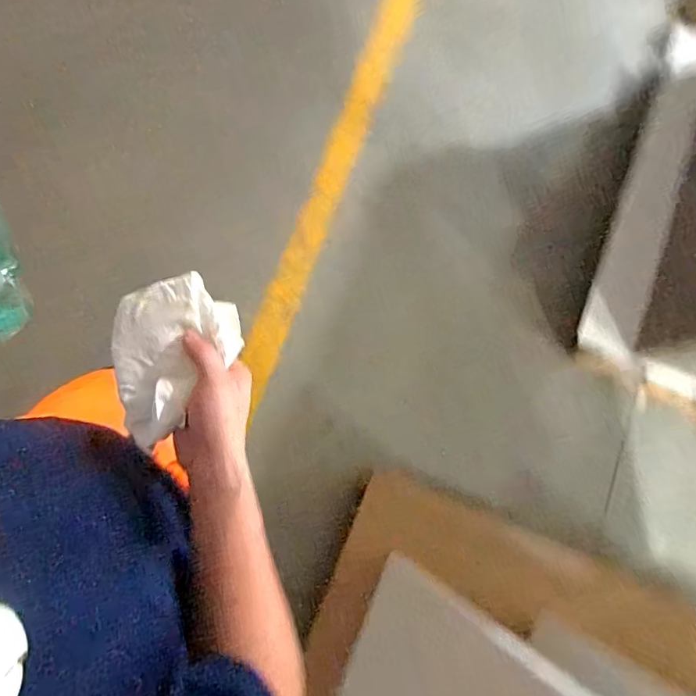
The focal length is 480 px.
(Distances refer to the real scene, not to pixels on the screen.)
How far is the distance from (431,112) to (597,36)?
1.973ft

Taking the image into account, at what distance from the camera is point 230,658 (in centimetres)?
33.9

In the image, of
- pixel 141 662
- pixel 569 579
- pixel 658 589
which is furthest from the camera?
pixel 658 589

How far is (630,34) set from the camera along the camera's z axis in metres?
1.82

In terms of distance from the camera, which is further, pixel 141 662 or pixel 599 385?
pixel 599 385

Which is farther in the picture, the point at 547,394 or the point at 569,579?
the point at 547,394

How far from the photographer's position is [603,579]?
1.31 metres

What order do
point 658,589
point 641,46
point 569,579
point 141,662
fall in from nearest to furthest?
point 141,662
point 569,579
point 658,589
point 641,46

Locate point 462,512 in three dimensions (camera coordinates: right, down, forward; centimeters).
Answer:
(31.3, 47.0, 142.7)

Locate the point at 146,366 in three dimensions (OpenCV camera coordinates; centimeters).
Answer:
(-17.7, 1.6, 39.6)

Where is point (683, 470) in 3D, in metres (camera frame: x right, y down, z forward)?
(1.139, 0.425, 1.842)

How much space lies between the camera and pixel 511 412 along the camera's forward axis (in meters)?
1.67

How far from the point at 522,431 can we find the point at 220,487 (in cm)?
146.5

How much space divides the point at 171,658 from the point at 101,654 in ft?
0.16

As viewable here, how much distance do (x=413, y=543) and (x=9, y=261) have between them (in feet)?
4.26

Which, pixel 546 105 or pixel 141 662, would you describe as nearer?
pixel 141 662

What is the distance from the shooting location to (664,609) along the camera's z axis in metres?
1.41

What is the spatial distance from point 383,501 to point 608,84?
1692 millimetres

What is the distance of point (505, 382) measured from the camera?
165.2cm

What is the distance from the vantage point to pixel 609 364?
58.53 inches

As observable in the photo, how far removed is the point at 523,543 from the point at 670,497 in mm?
812

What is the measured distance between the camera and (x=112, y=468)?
1.247 feet

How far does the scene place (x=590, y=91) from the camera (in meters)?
1.90
